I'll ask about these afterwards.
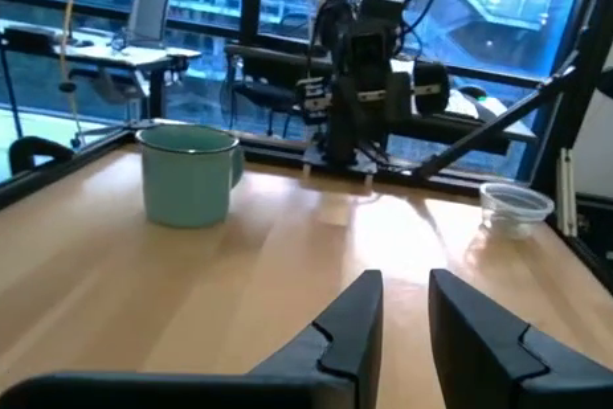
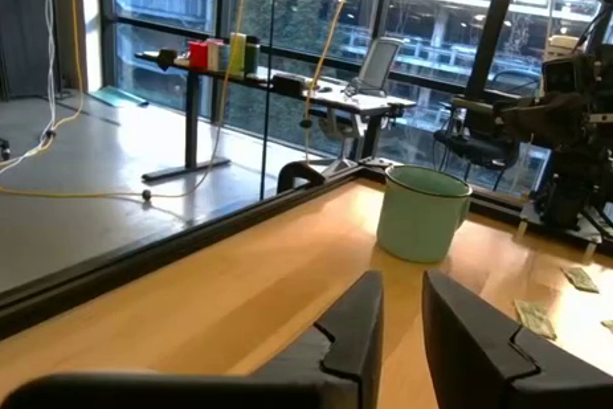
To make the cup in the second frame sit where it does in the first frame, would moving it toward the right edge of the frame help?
no
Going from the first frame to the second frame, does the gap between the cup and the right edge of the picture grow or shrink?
shrink
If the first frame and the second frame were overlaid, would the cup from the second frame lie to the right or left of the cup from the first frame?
right
